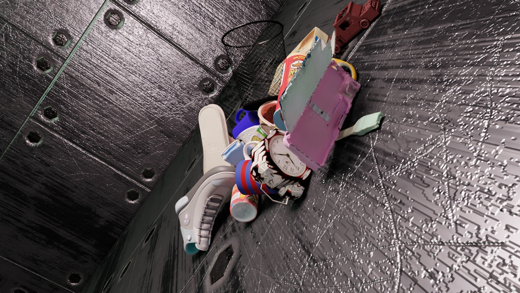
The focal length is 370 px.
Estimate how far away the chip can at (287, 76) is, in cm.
92.9
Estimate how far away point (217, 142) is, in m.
0.997
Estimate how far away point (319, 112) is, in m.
0.637
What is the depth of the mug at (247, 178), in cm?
77.7
